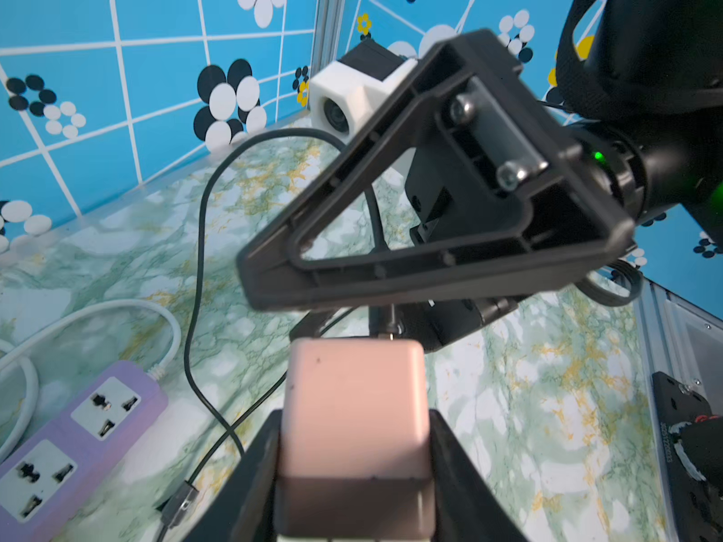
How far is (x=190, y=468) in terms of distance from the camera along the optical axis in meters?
0.253

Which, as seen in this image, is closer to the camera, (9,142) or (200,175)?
(9,142)

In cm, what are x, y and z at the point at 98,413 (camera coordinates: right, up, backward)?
(-20.9, -10.5, -23.7)

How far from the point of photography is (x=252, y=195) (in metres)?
0.454

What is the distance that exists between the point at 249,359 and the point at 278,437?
0.254 meters

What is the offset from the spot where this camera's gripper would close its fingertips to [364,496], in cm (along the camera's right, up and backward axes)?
(0.4, -0.5, 2.1)

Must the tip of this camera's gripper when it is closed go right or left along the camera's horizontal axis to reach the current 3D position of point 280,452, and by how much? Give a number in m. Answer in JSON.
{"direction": "left", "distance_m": 0.017}

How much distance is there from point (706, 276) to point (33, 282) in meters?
0.961

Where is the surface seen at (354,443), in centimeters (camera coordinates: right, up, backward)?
(-0.2, -4.1, -7.9)

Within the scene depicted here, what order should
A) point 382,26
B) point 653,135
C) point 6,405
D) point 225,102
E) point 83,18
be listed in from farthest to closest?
point 382,26 → point 225,102 → point 83,18 → point 6,405 → point 653,135

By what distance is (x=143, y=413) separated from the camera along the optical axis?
249 mm

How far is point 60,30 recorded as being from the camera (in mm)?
274

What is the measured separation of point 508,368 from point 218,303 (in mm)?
362

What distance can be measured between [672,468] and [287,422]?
0.498 meters

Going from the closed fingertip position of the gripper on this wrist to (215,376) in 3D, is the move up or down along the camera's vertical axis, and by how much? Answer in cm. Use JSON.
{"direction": "down", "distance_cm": 5.1}

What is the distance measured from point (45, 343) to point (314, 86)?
0.329m

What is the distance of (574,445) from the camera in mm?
363

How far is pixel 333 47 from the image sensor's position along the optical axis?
1.972ft

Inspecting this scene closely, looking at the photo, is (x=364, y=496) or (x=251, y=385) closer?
(x=364, y=496)

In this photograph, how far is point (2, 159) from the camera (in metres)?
0.288

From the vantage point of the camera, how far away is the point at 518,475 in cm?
32.7

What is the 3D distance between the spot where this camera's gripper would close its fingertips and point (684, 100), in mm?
163

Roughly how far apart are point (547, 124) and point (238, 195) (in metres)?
0.440

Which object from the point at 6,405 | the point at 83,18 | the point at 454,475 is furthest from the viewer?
the point at 83,18

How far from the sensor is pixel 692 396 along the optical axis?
0.440 m

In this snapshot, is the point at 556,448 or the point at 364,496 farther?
the point at 556,448

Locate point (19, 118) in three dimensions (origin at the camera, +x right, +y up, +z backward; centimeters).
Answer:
(-34.4, 14.4, -28.3)
